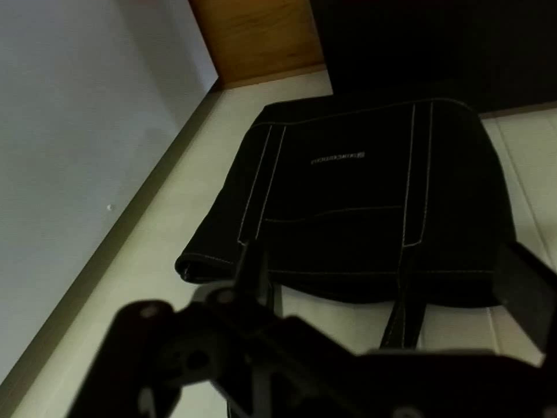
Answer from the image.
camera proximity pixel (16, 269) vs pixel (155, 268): pixel (16, 269)
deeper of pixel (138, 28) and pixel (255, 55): pixel (255, 55)
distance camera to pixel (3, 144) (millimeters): 609
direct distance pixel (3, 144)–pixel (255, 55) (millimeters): 841
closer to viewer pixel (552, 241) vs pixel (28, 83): pixel (552, 241)
